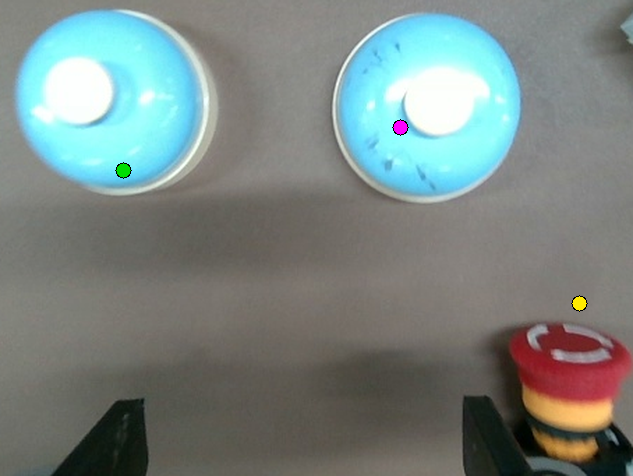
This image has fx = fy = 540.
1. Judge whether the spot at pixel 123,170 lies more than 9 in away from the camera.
nope
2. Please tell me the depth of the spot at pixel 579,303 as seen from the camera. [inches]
It's about 8 in away.
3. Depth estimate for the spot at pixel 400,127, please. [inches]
It's roughly 6 in from the lens.
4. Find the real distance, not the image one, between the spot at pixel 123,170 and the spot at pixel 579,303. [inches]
roughly 7 in
